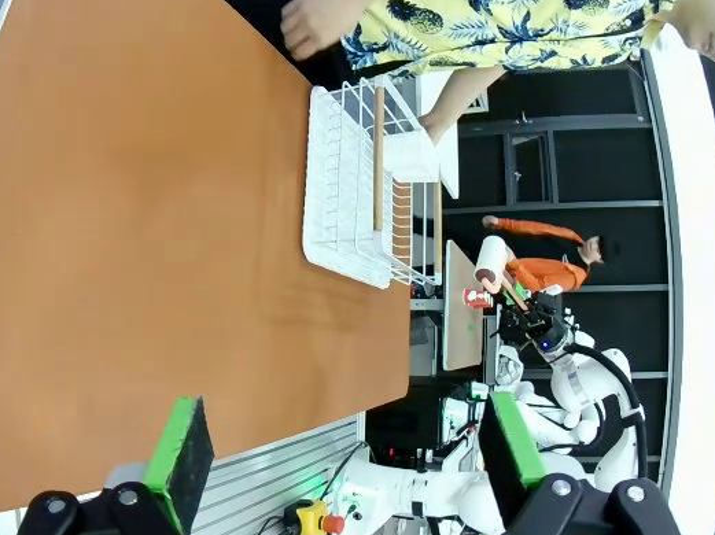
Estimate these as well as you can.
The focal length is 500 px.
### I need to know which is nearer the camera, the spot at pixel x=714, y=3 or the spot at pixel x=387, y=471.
The spot at pixel x=714, y=3 is the nearer one.

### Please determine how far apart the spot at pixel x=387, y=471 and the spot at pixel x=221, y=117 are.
It comes to 87.9 centimeters.

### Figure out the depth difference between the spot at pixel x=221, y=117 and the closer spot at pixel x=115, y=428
My estimate is 17.2 centimeters.

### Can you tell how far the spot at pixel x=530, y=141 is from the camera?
That's 354.4 centimeters.

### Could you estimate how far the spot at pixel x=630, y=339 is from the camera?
Close to 312.6 centimeters.

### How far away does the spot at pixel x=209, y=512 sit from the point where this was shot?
I'd estimate 65.8 centimeters.

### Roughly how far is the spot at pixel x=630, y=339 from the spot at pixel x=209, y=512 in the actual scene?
Best guess: 327.4 centimeters.

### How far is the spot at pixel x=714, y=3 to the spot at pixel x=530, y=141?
I get 302.4 centimeters.

